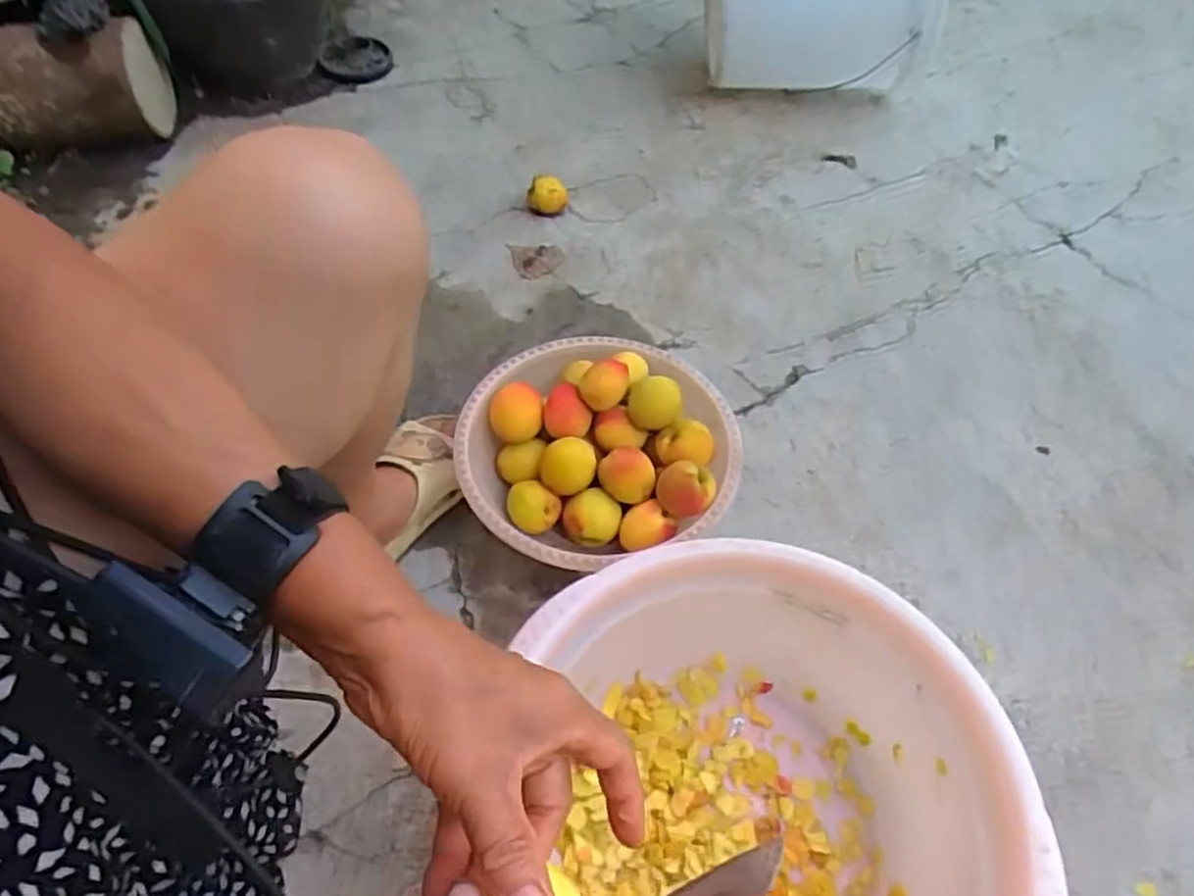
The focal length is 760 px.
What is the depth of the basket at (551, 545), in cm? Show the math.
Endpoints: (453, 454), (744, 454)
Actual size ≈ 29.2 cm
Size in the image = 744 − 453 = 291 px
Distance = focal length × actual size / size in the image = 760 × 29.2 / 291 = 76.3 cm
